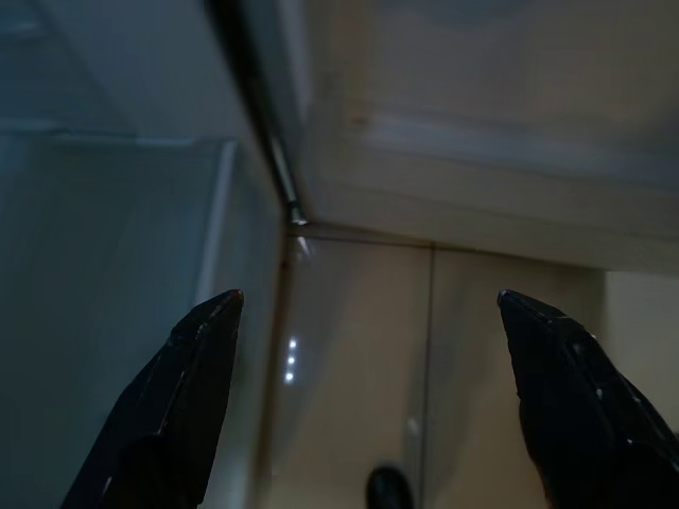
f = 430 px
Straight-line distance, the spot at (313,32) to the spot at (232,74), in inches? Best guess: 3 inches.
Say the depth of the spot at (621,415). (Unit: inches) The spot at (621,415) sits about 3 inches away.
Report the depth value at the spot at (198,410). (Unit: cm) 8 centimetres, roughly.
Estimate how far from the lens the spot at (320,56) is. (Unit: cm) Close to 29 centimetres.
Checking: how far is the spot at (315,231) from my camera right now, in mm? Looks like 754 millimetres.
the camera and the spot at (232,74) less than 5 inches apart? nope
